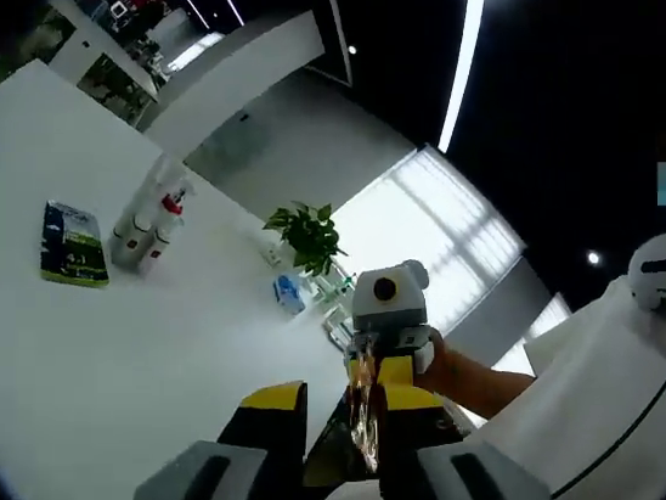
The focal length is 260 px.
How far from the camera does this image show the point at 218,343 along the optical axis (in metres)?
0.41

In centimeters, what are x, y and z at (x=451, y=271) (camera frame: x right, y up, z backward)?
(119.2, -20.9, -238.9)

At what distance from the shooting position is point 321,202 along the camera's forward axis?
2705 millimetres

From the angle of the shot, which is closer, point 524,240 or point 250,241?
point 250,241

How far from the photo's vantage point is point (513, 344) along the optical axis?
6.871 feet

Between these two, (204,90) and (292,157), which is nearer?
(204,90)

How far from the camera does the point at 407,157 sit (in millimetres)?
2693

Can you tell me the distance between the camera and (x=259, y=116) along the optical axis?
3.08 metres

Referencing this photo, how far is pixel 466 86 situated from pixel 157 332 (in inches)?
83.65

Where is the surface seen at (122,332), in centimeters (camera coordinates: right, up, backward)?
(-27.2, -10.0, -23.4)

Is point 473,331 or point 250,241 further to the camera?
point 473,331

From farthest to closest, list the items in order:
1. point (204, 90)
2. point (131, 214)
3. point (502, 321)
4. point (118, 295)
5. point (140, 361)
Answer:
1. point (502, 321)
2. point (204, 90)
3. point (131, 214)
4. point (118, 295)
5. point (140, 361)

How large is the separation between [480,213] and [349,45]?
235.3 cm

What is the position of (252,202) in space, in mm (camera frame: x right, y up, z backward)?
(-926, 550, -2821)

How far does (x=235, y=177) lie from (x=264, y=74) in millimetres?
1293

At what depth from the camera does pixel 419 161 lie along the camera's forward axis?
8.823 ft

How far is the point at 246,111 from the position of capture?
313.7cm

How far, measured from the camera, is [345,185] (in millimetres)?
2711

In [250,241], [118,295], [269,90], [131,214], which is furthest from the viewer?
[269,90]

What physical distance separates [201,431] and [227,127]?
372.4 centimetres

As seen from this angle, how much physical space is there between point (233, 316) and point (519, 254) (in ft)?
9.44

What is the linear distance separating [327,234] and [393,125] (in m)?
2.29

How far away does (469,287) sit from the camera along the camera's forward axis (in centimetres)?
232.4
